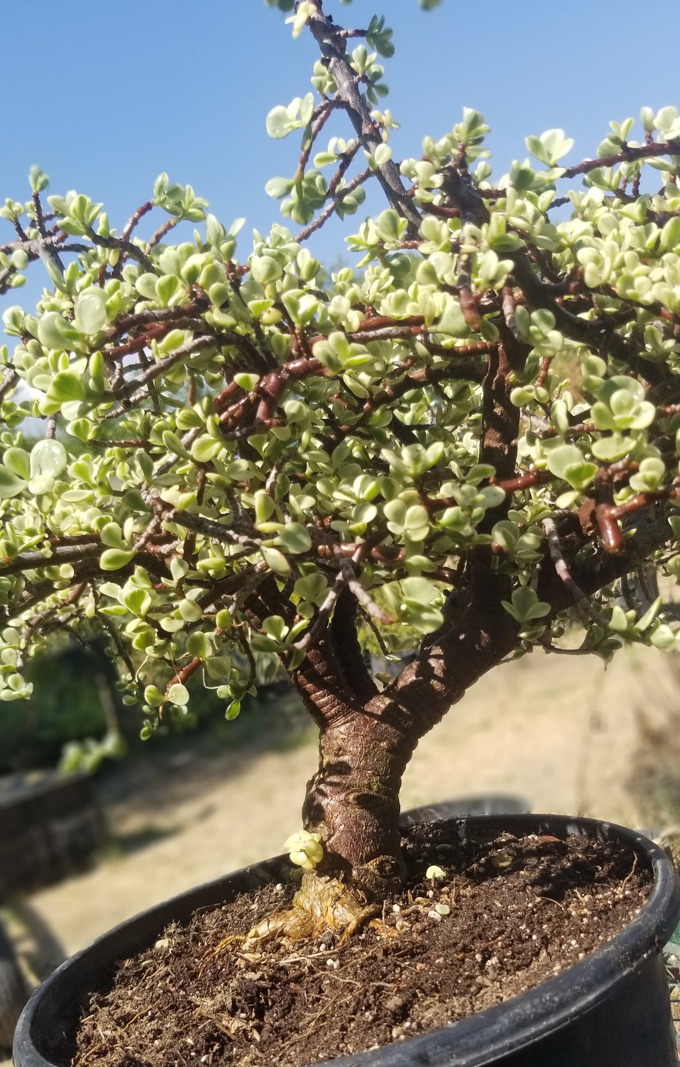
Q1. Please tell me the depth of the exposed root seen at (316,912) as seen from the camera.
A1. 54.8 cm

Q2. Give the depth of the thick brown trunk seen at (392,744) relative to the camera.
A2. 55.7 cm

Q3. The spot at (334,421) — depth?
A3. 51.5 cm

